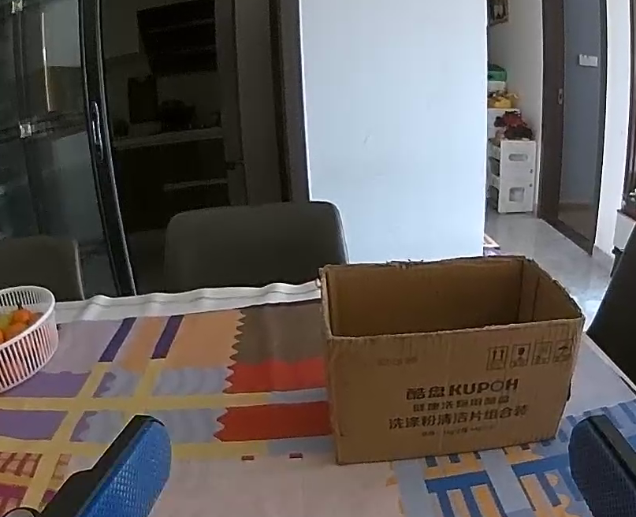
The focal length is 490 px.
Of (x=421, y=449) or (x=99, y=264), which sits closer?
(x=421, y=449)

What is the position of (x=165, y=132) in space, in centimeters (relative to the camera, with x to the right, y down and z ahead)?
(-114.2, -93.4, 340.6)

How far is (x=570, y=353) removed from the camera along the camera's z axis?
38.7cm

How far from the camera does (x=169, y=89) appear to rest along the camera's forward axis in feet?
10.960

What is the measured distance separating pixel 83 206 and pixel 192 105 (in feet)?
6.264

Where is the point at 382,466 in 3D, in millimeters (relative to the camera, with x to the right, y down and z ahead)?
(60, 201, 435)

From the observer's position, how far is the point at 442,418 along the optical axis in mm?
415

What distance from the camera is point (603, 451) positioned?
3.25 inches

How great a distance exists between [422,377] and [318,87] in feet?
4.084

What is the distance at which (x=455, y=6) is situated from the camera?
1364mm

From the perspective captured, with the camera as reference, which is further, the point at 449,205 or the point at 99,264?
the point at 99,264

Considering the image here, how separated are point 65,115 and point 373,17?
1.158 meters

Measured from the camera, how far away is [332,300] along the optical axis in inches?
20.82

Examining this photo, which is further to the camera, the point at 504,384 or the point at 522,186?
the point at 522,186

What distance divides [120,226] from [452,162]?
1222 millimetres

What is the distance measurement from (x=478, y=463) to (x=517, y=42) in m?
4.064

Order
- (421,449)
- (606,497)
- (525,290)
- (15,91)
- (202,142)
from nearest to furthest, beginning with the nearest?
(606,497) < (421,449) < (525,290) < (15,91) < (202,142)

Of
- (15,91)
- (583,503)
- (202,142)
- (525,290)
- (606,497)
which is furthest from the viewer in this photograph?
(202,142)

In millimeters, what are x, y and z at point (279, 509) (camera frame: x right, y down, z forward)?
(-39, 224, 394)

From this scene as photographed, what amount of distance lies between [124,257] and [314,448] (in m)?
1.507

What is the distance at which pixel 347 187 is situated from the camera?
1.577 meters

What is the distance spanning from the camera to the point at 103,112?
1.581 meters

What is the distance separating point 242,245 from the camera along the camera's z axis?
0.967 m
